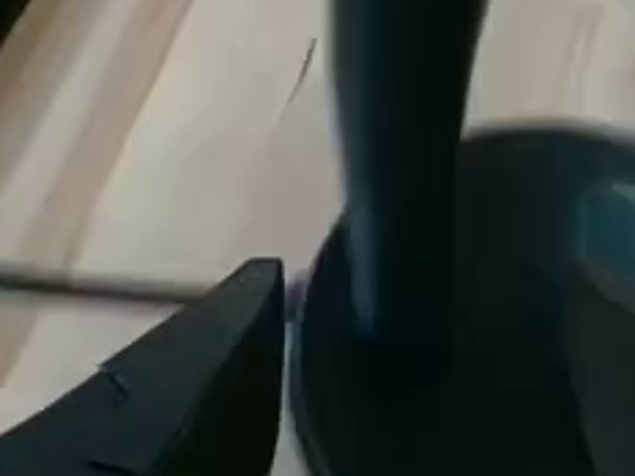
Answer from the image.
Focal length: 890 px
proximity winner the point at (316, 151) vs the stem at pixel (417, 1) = The stem at pixel (417, 1)
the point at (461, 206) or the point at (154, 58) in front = The point at (461, 206)
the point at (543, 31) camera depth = 27.9 centimetres
